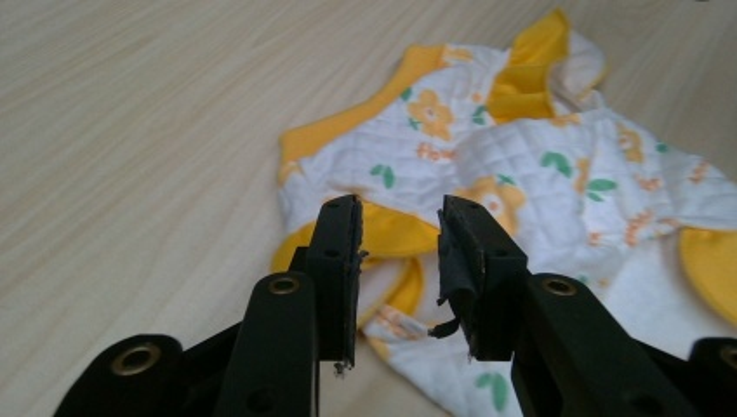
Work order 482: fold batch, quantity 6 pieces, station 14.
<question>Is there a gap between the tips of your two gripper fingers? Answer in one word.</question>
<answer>Yes</answer>
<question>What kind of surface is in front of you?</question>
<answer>A light wood-grain surface</answer>
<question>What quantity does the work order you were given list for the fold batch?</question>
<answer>The work order lists a quantity of 6 pieces.</answer>
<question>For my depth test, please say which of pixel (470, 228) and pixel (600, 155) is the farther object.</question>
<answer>Farther: pixel (600, 155)</answer>
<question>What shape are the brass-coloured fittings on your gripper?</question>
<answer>Round, like rings</answer>
